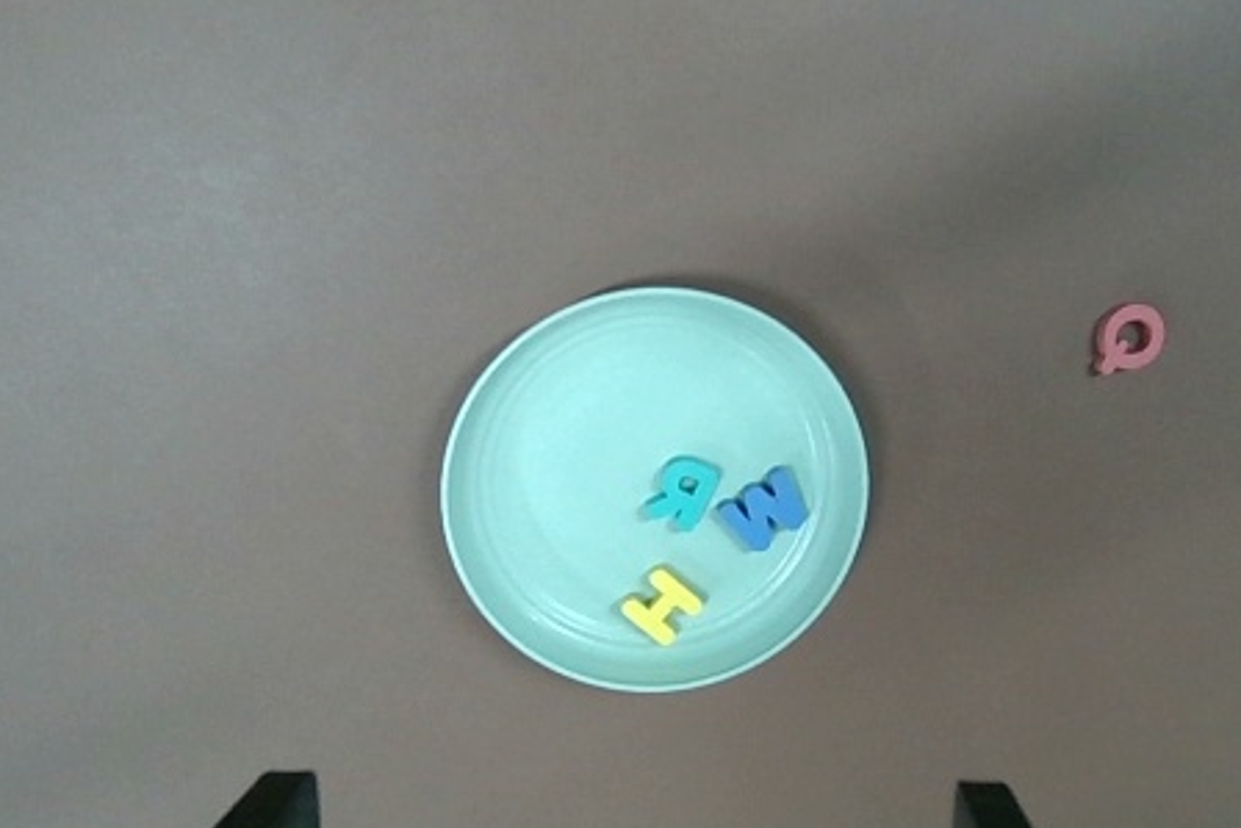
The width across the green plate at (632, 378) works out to 0.200 meters.
